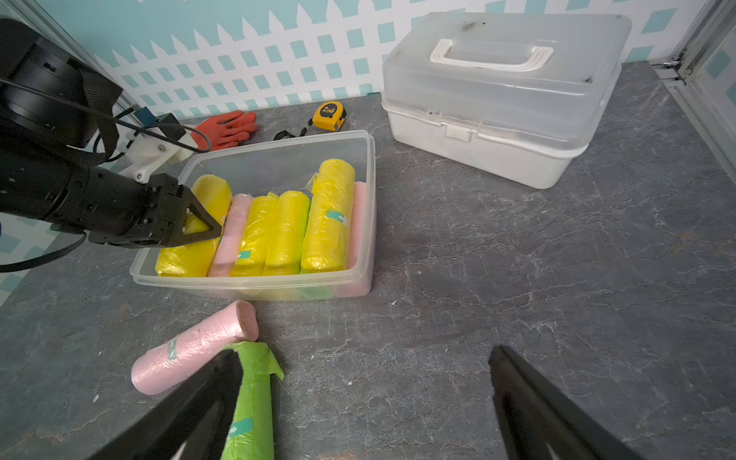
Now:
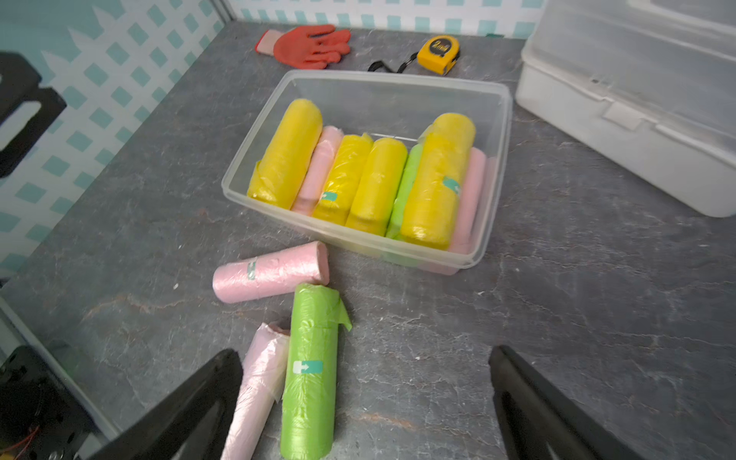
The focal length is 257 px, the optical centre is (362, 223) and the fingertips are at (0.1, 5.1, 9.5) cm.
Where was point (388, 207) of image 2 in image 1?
[298, 250]
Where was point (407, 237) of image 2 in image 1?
[307, 269]
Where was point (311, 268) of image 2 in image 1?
[233, 328]
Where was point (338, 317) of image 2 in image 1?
[267, 368]
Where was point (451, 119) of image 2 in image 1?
[329, 164]
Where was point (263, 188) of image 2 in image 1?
[168, 262]
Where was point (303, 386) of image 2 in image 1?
[232, 450]
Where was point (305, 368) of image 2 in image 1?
[233, 431]
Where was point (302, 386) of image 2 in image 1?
[232, 451]
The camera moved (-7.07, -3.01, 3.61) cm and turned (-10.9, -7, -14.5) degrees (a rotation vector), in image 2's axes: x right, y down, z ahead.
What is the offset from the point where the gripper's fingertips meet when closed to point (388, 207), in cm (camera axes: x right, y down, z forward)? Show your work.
Match in image 1: (298, 250)
Lens distortion: small
With the camera's turn undone = (298, 250) rotated by (10.9, 7, 14.5) degrees = (332, 189)
Disparity in x = 332 - 388 = -56 px
Pixels from centre = 332 - 362 = -30 px
Depth = (focal length · move right - pixels from centre · move ahead) / disparity = (257 · (-7.07) - (-30) · 3.61) / (-56) = (-1816.99 - (-108.3)) / (-56) = -1708.69 / (-56) = 30.5 cm
Right of the camera ≈ 3.1 cm
Down from the camera ≈ -1.7 cm
Offset = (right, down, depth) - fingertips = (3.1, -1.7, 30.5) - (0.1, 5.1, 9.5) = (3.0, -6.8, 21.0) cm
If I closed now, would that point be between the fingertips? no
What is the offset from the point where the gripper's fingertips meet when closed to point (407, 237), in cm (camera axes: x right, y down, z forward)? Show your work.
Match in image 1: (307, 269)
Lens distortion: small
With the camera's turn undone = (307, 269) rotated by (10.9, 7, 14.5) degrees = (336, 209)
Disparity in x = 336 - 407 = -71 px
Pixels from centre = 336 - 362 = -26 px
Depth = (focal length · move right - pixels from centre · move ahead) / disparity = (257 · (-7.07) - (-26) · 3.61) / (-71) = (-1816.99 - (-93.86)) / (-71) = -1723.13 / (-71) = 24.3 cm
Right of the camera = (x - centre x) · depth / focal length = (407 - 362) · 24.3 / 257 = 4.3 cm
Down from the camera = (y - centre y) · depth / focal length = (237 - 223) · 24.3 / 257 = 1.3 cm
Offset = (right, down, depth) - fingertips = (4.3, 1.3, 24.3) - (0.1, 5.1, 9.5) = (4.2, -3.8, 14.8) cm
If I closed now, would that point be between the fingertips? no
